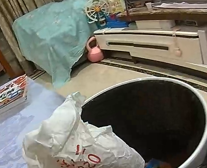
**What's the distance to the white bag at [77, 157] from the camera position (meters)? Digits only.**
0.090

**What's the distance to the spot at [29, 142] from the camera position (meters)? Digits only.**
0.089

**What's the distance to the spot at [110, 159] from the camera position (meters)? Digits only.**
0.096

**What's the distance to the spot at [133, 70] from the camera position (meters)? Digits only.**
1.571

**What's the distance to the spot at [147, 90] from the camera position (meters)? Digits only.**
0.293

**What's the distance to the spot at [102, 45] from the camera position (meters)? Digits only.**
1.912

